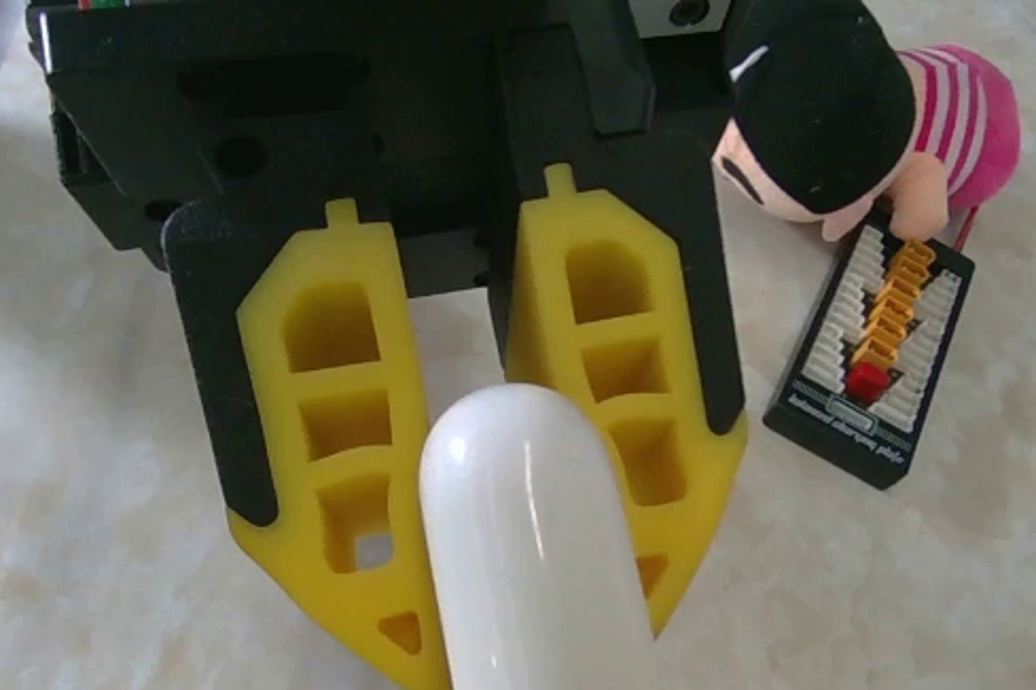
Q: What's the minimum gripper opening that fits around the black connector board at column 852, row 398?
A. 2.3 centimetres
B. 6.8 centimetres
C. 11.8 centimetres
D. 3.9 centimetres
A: B
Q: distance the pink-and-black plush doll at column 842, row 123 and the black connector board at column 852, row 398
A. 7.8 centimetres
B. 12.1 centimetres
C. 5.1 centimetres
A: B
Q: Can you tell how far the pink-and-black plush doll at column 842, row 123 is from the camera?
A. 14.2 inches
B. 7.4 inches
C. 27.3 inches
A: A
